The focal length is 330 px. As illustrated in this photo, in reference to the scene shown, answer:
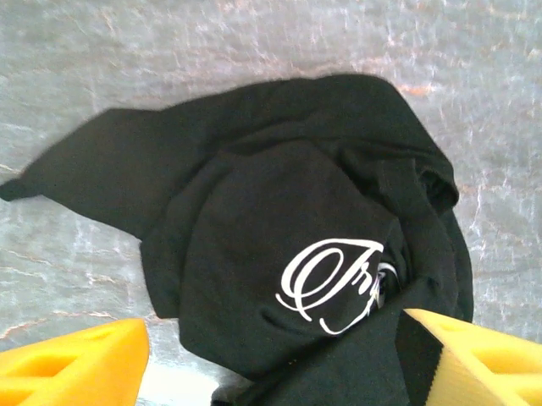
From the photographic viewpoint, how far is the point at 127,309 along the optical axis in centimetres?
25.8

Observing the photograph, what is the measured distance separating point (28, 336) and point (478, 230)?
1.334 ft

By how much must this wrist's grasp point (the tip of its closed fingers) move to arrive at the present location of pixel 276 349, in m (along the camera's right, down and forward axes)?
(0.005, 0.061, 0.124)

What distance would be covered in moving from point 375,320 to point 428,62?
0.864 ft

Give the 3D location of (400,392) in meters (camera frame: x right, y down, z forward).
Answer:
(0.088, 0.124, 0.217)

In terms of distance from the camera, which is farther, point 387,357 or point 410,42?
point 410,42

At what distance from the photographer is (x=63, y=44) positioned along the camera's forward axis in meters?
0.26

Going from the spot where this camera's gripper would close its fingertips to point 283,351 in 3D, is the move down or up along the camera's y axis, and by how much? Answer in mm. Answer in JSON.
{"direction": "down", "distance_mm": 62}

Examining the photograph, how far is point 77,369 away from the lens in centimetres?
6.5

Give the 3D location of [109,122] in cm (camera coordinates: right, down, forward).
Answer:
(-12.1, -6.3, 25.5)

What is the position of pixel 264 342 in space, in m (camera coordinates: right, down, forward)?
(-0.001, 0.091, 0.218)

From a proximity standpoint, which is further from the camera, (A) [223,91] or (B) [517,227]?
(B) [517,227]

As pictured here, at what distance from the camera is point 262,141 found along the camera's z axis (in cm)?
26.5

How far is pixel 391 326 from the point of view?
212mm

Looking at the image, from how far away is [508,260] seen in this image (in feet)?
1.12

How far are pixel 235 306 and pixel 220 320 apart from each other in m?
0.02

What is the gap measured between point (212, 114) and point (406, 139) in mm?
172

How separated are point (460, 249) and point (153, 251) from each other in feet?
0.89

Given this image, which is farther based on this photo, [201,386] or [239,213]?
[201,386]

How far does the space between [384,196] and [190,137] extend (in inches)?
6.30

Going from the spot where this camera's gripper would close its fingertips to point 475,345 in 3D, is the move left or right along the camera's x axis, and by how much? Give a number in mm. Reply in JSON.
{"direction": "right", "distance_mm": 43}

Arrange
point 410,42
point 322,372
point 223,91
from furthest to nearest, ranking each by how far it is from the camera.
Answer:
point 410,42 > point 223,91 > point 322,372

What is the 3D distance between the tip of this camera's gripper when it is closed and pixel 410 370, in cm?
3.8

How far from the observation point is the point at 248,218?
234 mm

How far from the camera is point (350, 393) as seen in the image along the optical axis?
211 mm

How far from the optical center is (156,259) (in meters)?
0.26

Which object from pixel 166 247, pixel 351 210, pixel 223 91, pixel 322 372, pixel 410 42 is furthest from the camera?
pixel 410 42
